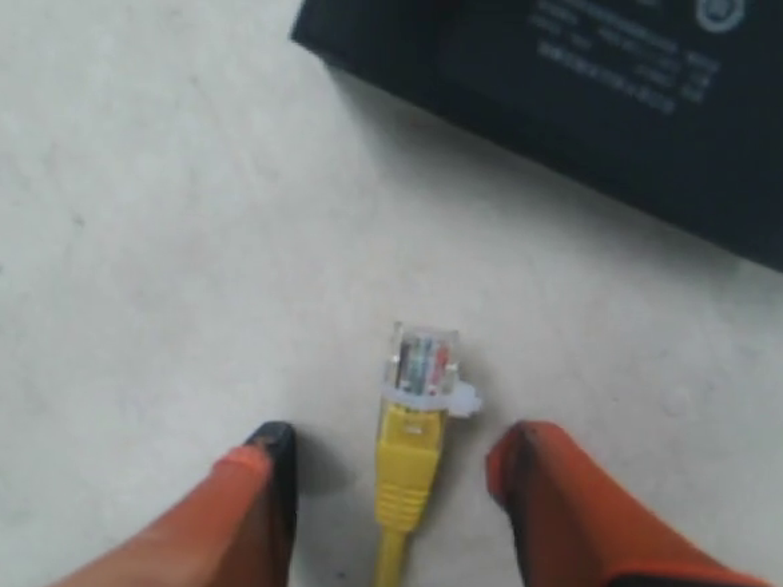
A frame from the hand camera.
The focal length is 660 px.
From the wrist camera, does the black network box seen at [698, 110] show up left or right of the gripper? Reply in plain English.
To center on the black network box, the arm must translate right.

